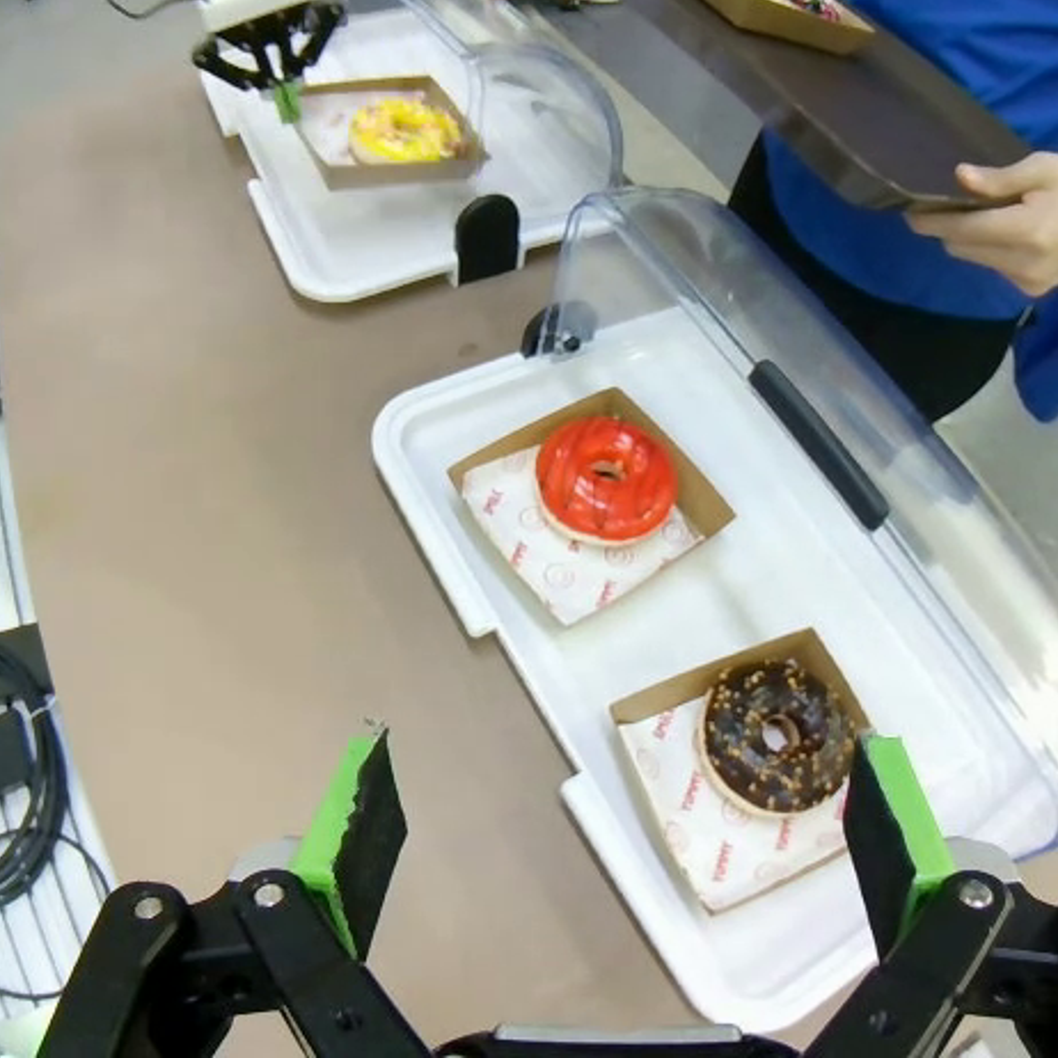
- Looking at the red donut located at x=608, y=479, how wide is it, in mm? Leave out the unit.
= 89
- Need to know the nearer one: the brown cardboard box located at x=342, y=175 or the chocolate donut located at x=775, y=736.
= chocolate donut
